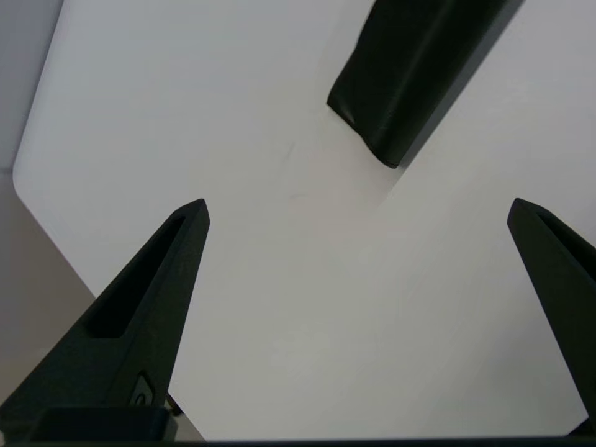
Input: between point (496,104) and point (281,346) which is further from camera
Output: Point (281,346).
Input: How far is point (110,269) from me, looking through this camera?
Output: 45.3 centimeters.
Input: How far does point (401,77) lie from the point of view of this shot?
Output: 22.6 centimeters.
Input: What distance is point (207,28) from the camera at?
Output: 35.0 centimeters.
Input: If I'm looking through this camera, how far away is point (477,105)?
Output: 23.9 centimeters.
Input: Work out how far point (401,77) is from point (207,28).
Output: 20.2 centimeters.
